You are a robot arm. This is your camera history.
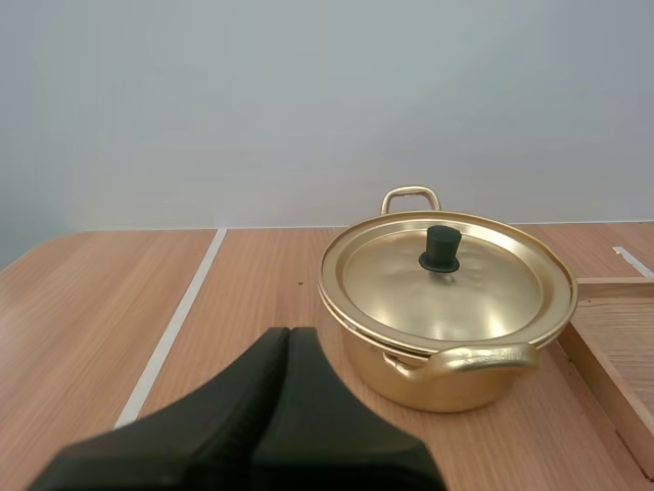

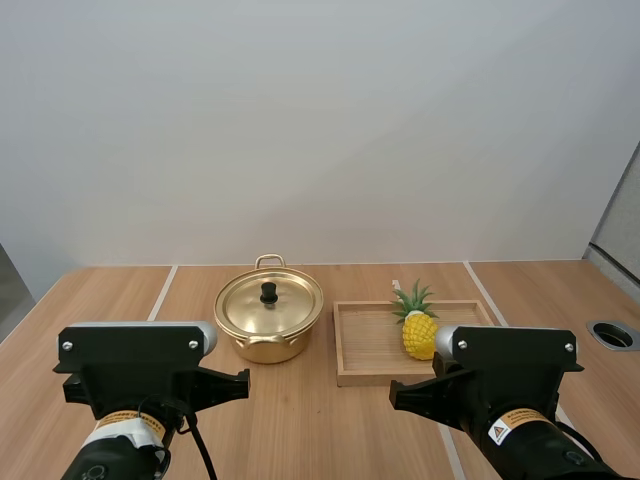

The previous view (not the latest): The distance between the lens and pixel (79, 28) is 37.4 cm.
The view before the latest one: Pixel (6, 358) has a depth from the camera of 30.9 cm.
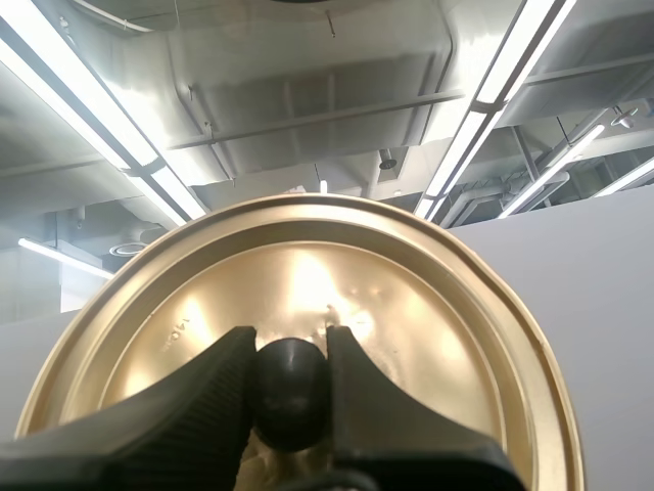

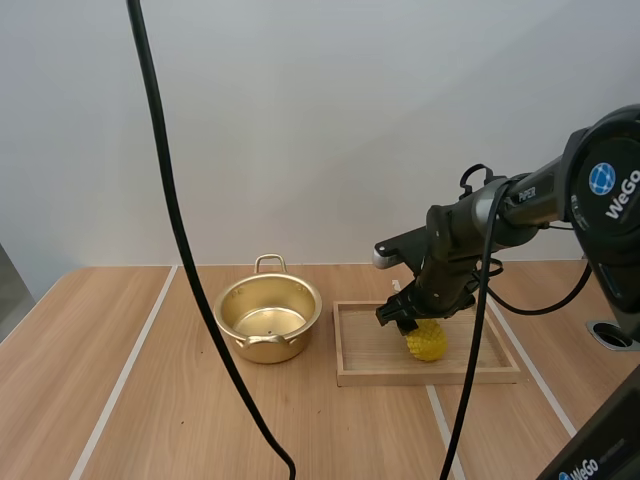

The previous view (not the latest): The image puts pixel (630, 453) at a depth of 30.4 cm.
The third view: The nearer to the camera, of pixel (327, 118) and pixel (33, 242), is pixel (327, 118).
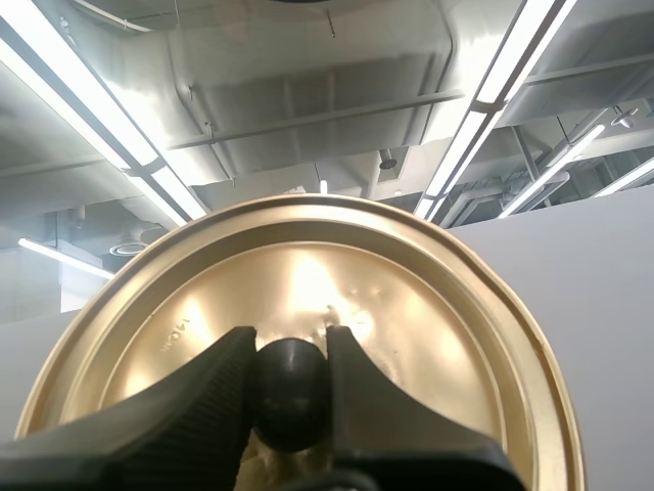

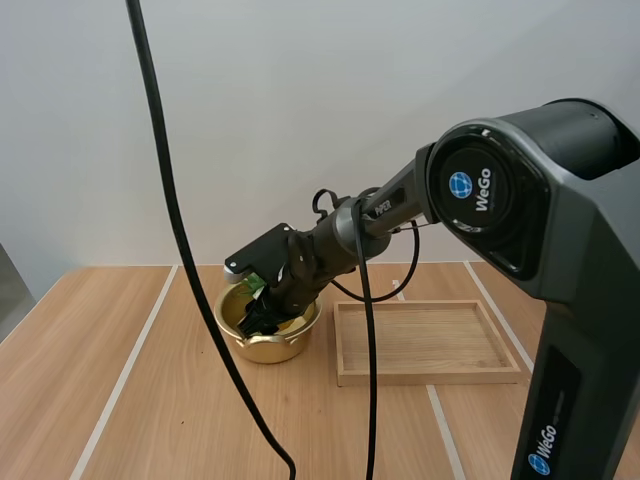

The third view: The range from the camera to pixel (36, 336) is 41.4 cm.
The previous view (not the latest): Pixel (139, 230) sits 348.1 cm from the camera.
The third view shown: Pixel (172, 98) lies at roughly 189.4 cm from the camera.
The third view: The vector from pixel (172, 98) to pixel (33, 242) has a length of 179.0 cm.
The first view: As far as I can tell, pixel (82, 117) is 42.1 cm from the camera.
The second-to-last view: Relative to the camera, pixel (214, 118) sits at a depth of 208.4 cm.
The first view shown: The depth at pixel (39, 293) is 38.3 cm.
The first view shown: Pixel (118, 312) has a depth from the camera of 35.6 cm.
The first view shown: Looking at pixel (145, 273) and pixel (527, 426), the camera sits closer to pixel (527, 426).
